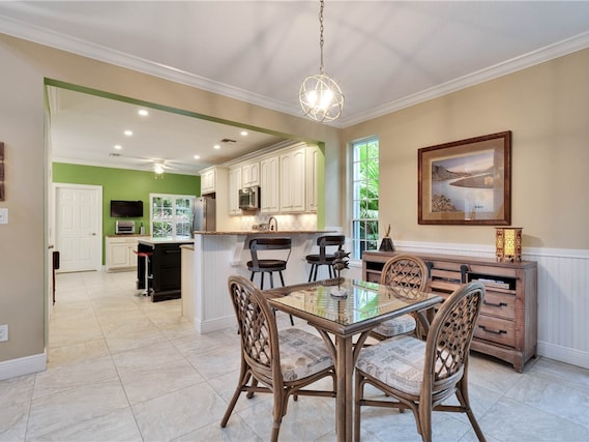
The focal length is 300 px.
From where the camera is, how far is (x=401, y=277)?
2.45m

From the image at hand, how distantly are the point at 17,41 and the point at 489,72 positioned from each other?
13.6 feet

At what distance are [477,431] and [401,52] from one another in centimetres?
287

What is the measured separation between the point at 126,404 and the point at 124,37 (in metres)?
2.82

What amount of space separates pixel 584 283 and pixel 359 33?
9.09 feet

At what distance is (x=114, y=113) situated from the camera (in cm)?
430

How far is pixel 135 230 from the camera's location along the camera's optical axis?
26.8 ft

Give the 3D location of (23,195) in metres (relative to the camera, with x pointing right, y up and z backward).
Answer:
(-2.15, 0.21, -2.51)

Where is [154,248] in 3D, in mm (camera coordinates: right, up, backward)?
(-2119, -426, -4724)

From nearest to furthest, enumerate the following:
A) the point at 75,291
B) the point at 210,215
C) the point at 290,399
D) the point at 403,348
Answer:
the point at 403,348 → the point at 290,399 → the point at 75,291 → the point at 210,215

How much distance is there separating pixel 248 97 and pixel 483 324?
134 inches

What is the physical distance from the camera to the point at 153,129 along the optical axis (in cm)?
501

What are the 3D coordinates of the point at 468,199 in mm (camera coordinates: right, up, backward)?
(1843, 230, -3128)

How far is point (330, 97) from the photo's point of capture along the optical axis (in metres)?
2.04

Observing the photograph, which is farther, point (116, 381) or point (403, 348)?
point (116, 381)

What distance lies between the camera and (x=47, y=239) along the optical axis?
9.23 feet

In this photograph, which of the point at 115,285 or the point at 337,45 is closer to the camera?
the point at 337,45

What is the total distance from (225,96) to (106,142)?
362 cm

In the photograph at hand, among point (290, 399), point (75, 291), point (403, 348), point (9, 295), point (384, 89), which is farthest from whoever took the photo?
point (75, 291)

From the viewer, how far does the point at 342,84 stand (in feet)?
11.0

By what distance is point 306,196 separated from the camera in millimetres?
4867

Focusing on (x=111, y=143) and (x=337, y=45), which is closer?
(x=337, y=45)

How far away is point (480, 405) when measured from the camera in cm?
196
